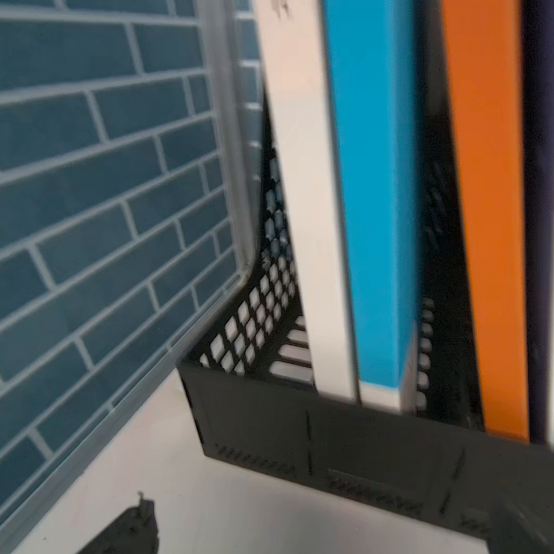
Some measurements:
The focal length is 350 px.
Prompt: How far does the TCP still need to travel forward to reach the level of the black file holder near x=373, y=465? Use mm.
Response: 79 mm

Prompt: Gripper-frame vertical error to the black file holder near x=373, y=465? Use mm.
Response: 82 mm down

